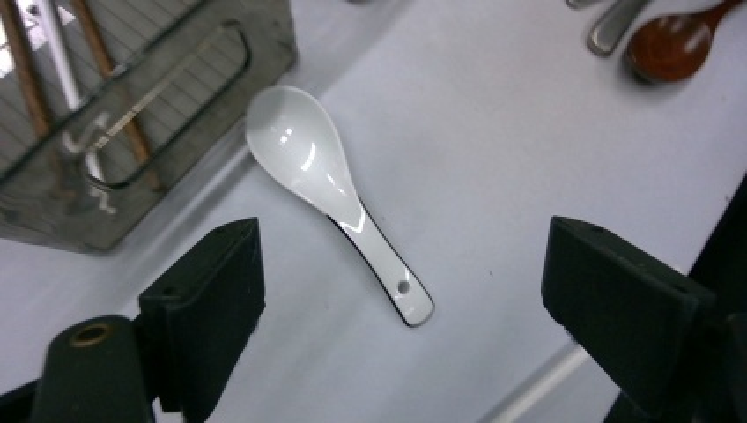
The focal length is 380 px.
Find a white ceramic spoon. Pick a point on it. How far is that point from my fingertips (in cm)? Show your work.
Where the fingertips would meet: pixel (405, 237), depth ≈ 11.4 cm
White ceramic spoon: pixel (337, 198), depth ≈ 19.4 cm
Forward = object depth - fingertip depth = 19.4 - 11.4 = 8.0 cm
Right of the fingertips ≈ -2.8 cm
Down from the fingertips ≈ -1.4 cm
Distance = √(forward² + right² + down²) = √(8.0² + (-2.8)² + (-1.4)²) = 8.6 cm
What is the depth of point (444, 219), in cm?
20.3
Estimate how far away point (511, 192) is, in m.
0.209
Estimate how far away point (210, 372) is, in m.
0.071
